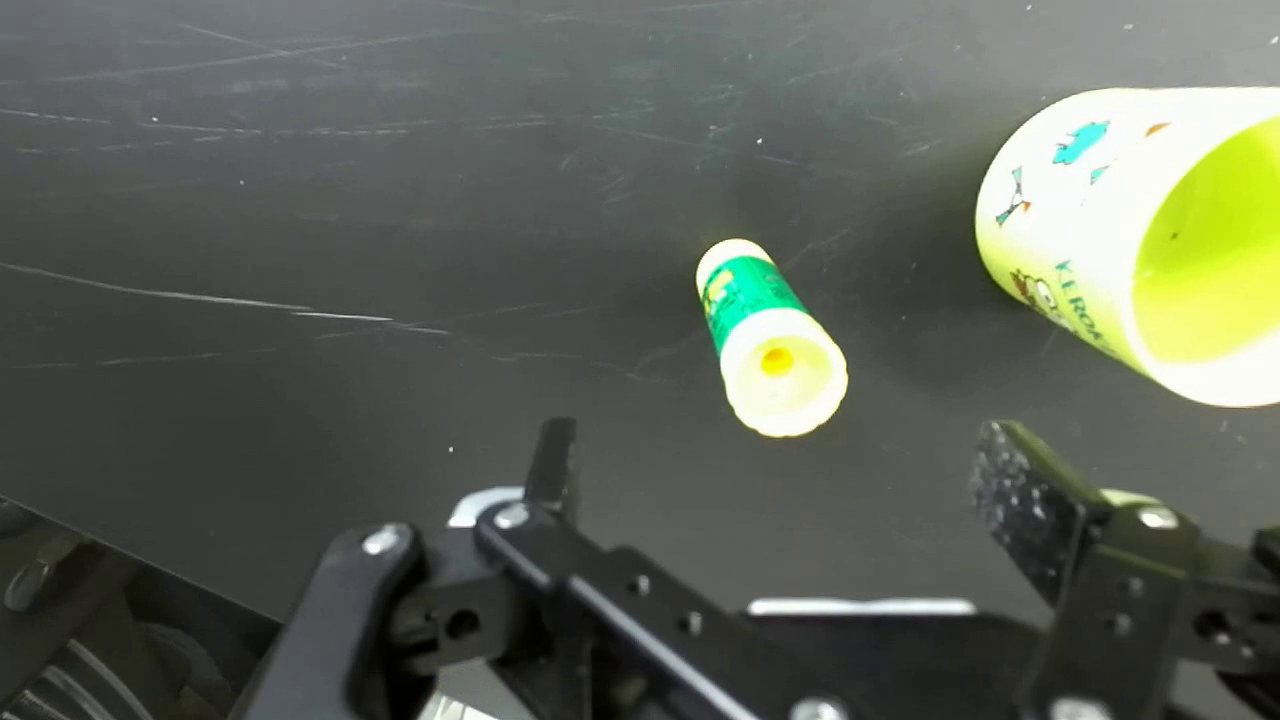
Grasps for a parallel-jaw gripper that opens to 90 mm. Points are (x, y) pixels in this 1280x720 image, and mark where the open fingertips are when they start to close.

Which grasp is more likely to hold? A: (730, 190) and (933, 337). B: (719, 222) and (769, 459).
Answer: B

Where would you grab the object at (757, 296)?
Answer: [[687, 380], [851, 303]]

